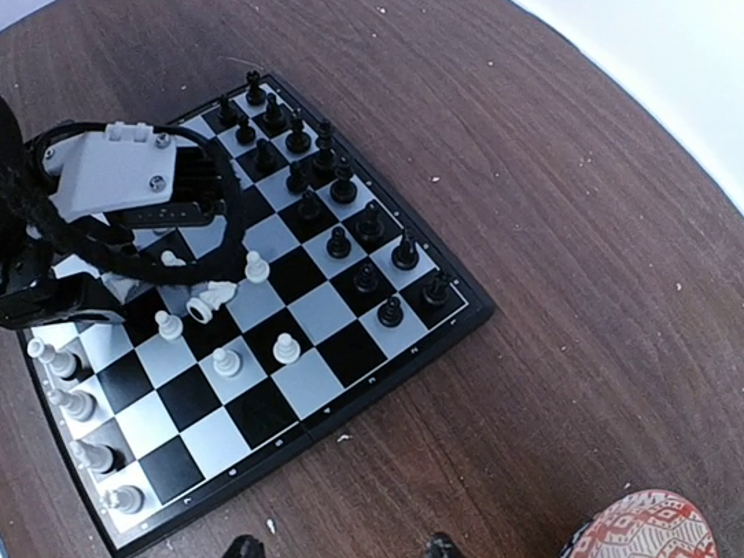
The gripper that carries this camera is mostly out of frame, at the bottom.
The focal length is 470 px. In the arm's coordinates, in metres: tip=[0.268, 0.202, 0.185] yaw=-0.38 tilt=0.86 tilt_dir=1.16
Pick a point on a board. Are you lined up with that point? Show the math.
Board: pixel (191, 433)
Going straight down, the gripper lands at: (333, 530)
Offset right in the picture ~ -0.082 m
Offset up in the picture ~ 0.054 m
Picture right, in the arm's axes = (cos(yaw), sin(yaw)) = (cos(-0.38), sin(-0.38)) = (0.929, -0.371)
Picture up, in the arm's axes = (-sin(yaw), cos(yaw)) = (0.371, 0.929)
Move = offset right * picture right + offset up * picture up = -0.082 * (0.929, -0.371) + 0.054 * (0.371, 0.929) = (-0.056, 0.081) m
New position = tip + move = (0.268, 0.202) + (-0.056, 0.081) = (0.212, 0.283) m
Distance to move = sqrt((-0.056)**2 + 0.081**2) = 0.098 m
Lined up (within 0.02 m)? 0.098 >= 0.02, so no
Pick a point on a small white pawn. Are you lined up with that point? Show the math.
Small white pawn: pixel (77, 404)
Going straight down, the gripper lands at: (333, 530)
Offset right in the picture ~ -0.154 m
Offset up in the picture ~ 0.065 m
Picture right, in the arm's axes = (cos(yaw), sin(yaw)) = (cos(-0.38), sin(-0.38)) = (0.929, -0.371)
Picture up, in the arm's axes = (-sin(yaw), cos(yaw)) = (0.371, 0.929)
Move = offset right * picture right + offset up * picture up = -0.154 * (0.929, -0.371) + 0.065 * (0.371, 0.929) = (-0.119, 0.118) m
New position = tip + move = (0.268, 0.202) + (-0.119, 0.118) = (0.149, 0.320) m
Distance to move = sqrt((-0.119)**2 + 0.118**2) = 0.168 m
Lined up (within 0.02 m)? 0.168 >= 0.02, so no
